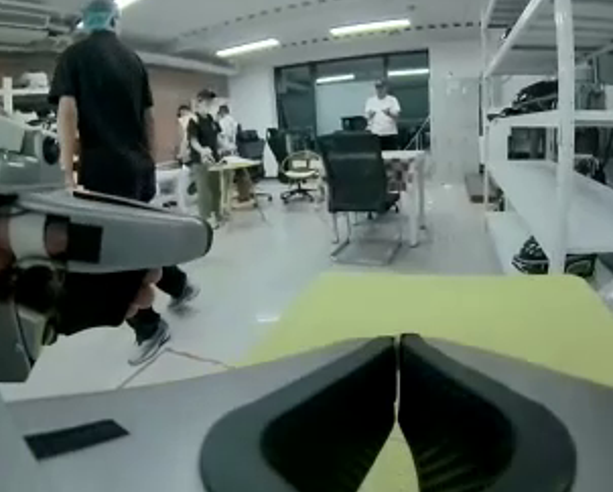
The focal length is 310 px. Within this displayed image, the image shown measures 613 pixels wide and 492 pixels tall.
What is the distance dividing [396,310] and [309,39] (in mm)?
5073

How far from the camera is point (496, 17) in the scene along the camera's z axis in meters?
1.555

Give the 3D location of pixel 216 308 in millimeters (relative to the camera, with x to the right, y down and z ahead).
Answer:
(-601, 412, 2131)

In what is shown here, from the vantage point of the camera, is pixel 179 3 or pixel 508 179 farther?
pixel 179 3

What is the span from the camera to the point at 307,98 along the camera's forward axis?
482.7cm

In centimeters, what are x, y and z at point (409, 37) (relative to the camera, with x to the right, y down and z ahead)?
(147.9, -330.6, 397.8)

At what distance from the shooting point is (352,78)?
14.686 ft

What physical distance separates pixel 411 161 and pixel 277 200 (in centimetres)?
279.7

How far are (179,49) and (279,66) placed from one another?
70.38 inches

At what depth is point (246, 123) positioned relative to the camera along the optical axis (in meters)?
5.290

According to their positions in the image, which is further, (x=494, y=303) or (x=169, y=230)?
(x=494, y=303)

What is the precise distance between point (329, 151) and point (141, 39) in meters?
4.773

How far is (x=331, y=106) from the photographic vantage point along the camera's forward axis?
186.93 inches

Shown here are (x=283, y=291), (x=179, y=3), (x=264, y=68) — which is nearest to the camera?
(x=283, y=291)

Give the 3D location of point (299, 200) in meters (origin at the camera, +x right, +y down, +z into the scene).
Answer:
(-0.118, -0.674, 4.651)

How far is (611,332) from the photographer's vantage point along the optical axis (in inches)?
13.70

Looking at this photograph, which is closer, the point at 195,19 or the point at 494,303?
the point at 494,303

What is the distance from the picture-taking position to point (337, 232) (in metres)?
2.810

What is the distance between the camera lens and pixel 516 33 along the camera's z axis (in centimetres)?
90.0

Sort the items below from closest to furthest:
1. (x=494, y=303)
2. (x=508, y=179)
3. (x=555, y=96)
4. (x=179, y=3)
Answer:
(x=494, y=303) < (x=555, y=96) < (x=508, y=179) < (x=179, y=3)

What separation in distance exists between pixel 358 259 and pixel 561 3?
2.142m

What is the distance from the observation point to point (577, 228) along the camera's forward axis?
0.792 metres

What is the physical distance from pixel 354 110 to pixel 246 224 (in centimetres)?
256.5
